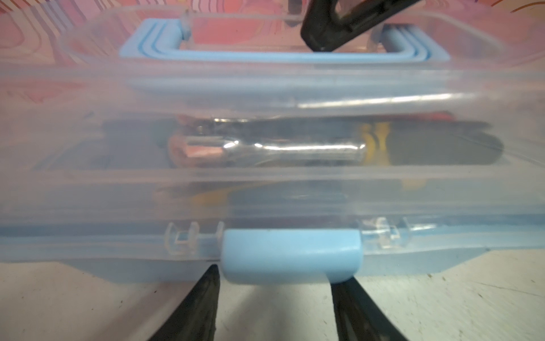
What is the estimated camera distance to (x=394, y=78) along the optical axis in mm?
61

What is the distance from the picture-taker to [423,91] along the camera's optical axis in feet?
0.198

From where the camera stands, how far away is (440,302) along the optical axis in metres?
0.126

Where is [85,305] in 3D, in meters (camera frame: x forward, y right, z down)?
(0.123, -0.122, 0.083)

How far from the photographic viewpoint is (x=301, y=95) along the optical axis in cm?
6.0

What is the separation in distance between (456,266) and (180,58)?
21.0 cm

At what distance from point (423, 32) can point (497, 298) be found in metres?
0.168

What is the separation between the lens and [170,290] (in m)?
0.128

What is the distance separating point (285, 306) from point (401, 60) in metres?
0.137

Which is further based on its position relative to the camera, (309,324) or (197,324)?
(309,324)

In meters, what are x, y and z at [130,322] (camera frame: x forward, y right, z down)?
(0.117, -0.088, 0.089)

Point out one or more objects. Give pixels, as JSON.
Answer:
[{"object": "blue latch", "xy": [291, 255]}]

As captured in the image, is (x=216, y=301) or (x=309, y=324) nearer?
(x=216, y=301)

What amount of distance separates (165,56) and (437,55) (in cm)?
10.0

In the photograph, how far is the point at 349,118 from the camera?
0.063 meters

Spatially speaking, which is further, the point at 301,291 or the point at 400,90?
the point at 301,291

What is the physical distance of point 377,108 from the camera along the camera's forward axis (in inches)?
2.39

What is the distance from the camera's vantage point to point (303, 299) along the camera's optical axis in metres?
0.126
